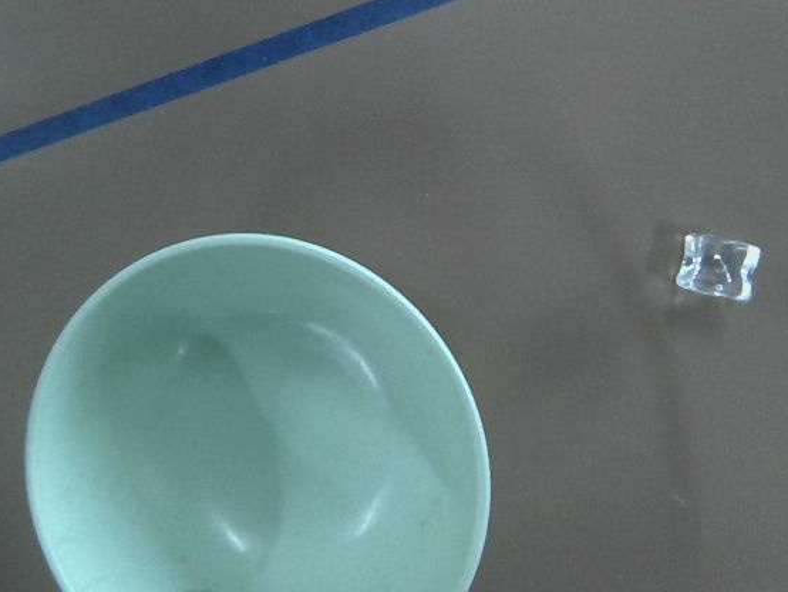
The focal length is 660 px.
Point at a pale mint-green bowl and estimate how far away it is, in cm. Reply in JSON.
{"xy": [253, 421], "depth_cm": 23.6}
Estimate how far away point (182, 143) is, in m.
0.246
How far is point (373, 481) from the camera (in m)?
0.230
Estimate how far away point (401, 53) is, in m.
0.232
